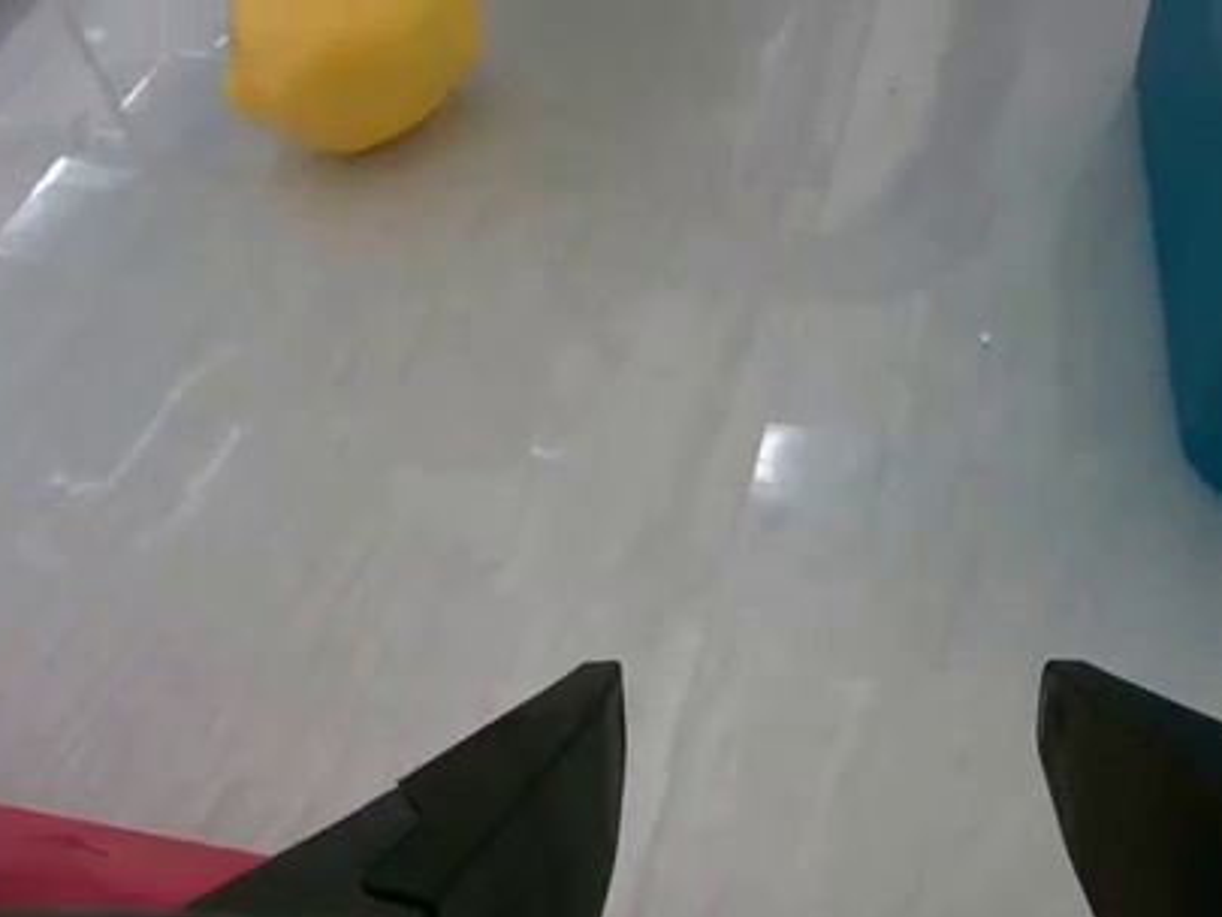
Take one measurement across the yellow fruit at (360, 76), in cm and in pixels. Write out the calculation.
True span ≈ 6.0 cm
Opposite edges: (227, 76), (460, 76)
Span in the image = 460 − 227 = 233 px
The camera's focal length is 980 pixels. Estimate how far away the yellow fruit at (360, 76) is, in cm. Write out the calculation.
Depth = focal length × true span ÷ span in the image = 980 × 6.0 ÷ 233 = 25.2 cm
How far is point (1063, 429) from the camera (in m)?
0.24
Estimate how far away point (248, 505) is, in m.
0.23
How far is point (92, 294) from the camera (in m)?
0.26
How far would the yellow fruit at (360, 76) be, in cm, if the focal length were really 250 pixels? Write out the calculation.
Depth = focal length × true span ÷ span in the image = 250 × 6.0 ÷ 233 = 6.4 cm
